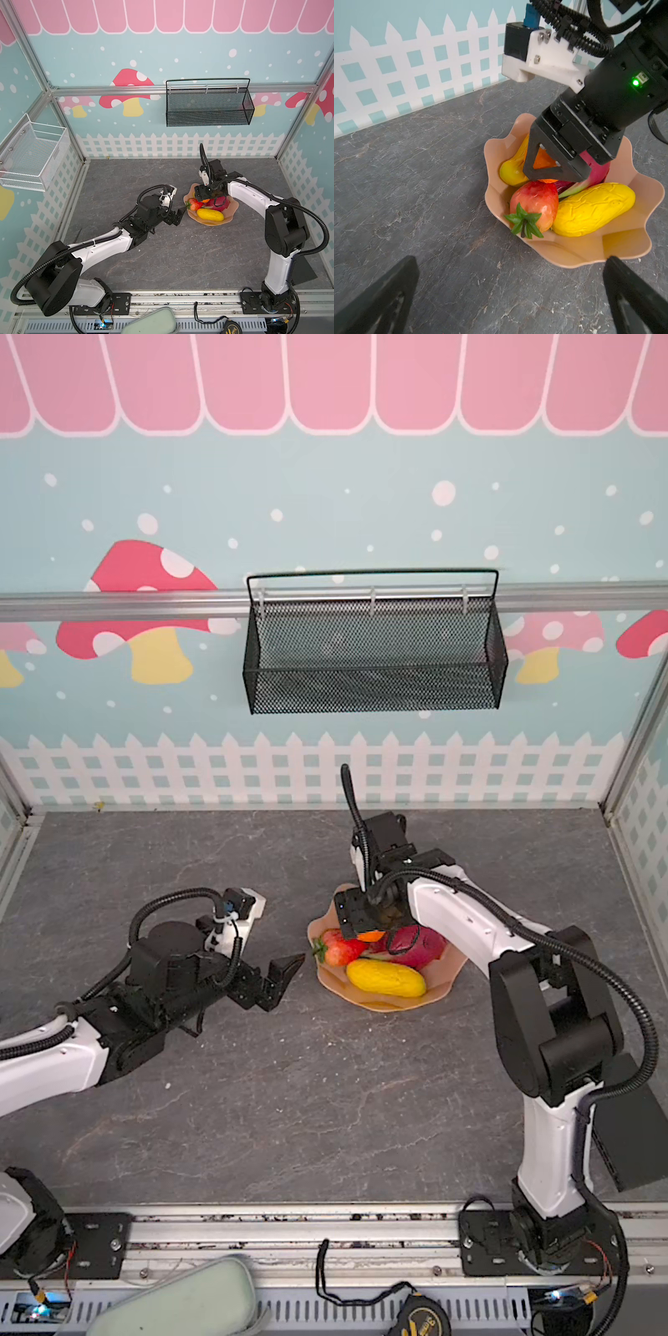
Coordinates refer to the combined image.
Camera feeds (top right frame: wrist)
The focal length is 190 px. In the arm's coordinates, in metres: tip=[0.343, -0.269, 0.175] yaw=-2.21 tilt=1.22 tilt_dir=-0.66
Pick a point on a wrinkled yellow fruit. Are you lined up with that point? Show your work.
Wrinkled yellow fruit: at (594, 208)
Going straight down, the gripper lands at: (500, 314)
Gap right in the picture ≈ 0.115 m
Gap up in the picture ≈ 0.092 m
Picture right, in the arm's axes = (cos(yaw), sin(yaw)) = (cos(-2.21), sin(-2.21)) = (-0.597, -0.803)
Picture up, in the arm's axes = (-sin(yaw), cos(yaw)) = (0.803, -0.597)
Move = gap right · picture right + gap up · picture up = 0.115 · (-0.597, -0.803) + 0.092 · (0.803, -0.597) = (0.005, -0.147) m
New position = tip + move = (0.343, -0.269) + (0.005, -0.147) = (0.348, -0.416) m
Distance to move = √(0.005² + (-0.147)²) = 0.147 m
Lined up (within 0.02 m)? 0.147 ≥ 0.02, so no
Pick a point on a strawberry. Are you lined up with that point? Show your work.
Strawberry: at (534, 202)
Going straight down, the gripper lands at: (500, 314)
Gap right in the picture ≈ 0.035 m
Gap up in the picture ≈ 0.084 m
Picture right, in the arm's axes = (cos(yaw), sin(yaw)) = (cos(-2.21), sin(-2.21)) = (-0.597, -0.803)
Picture up, in the arm's axes = (-sin(yaw), cos(yaw)) = (0.803, -0.597)
Move = gap right · picture right + gap up · picture up = 0.035 · (-0.597, -0.803) + 0.084 · (0.803, -0.597) = (0.047, -0.078) m
New position = tip + move = (0.343, -0.269) + (0.047, -0.078) = (0.390, -0.347) m
Distance to move = √(0.047² + (-0.078)²) = 0.091 m
Lined up (within 0.02 m)? 0.091 ≥ 0.02, so no
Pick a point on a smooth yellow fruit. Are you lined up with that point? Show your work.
Smooth yellow fruit: at (514, 170)
Going straight down, the gripper lands at: (500, 314)
Gap right in the picture ≈ 0.015 m
Gap up in the picture ≈ 0.149 m
Picture right, in the arm's axes = (cos(yaw), sin(yaw)) = (cos(-2.21), sin(-2.21)) = (-0.597, -0.803)
Picture up, in the arm's axes = (-sin(yaw), cos(yaw)) = (0.803, -0.597)
Move = gap right · picture right + gap up · picture up = 0.015 · (-0.597, -0.803) + 0.149 · (0.803, -0.597) = (0.111, -0.101) m
New position = tip + move = (0.343, -0.269) + (0.111, -0.101) = (0.454, -0.370) m
Distance to move = √(0.111² + (-0.101)²) = 0.150 m
Lined up (within 0.02 m)? 0.150 ≥ 0.02, so no
